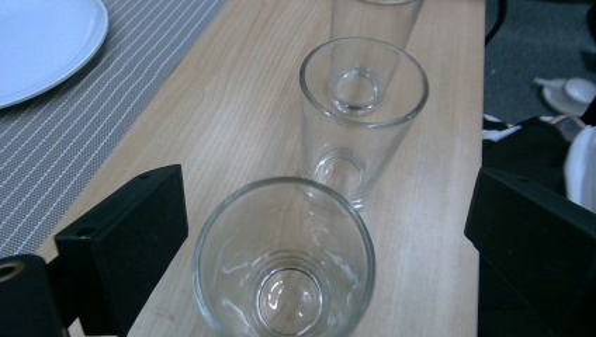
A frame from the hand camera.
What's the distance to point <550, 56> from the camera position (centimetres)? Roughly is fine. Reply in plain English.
Point <550, 56> appears at a camera distance of 114 cm.
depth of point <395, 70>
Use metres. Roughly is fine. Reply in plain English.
The depth of point <395, 70> is 0.17 m.
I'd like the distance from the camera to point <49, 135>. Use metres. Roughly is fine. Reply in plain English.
From the lens, point <49, 135> is about 0.27 m away.
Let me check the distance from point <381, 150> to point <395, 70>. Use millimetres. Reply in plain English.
Measured in 3D, the distance from point <381, 150> to point <395, 70> is 49 mm.
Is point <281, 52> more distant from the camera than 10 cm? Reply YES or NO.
YES.
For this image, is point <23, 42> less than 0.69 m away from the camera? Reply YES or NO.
YES.
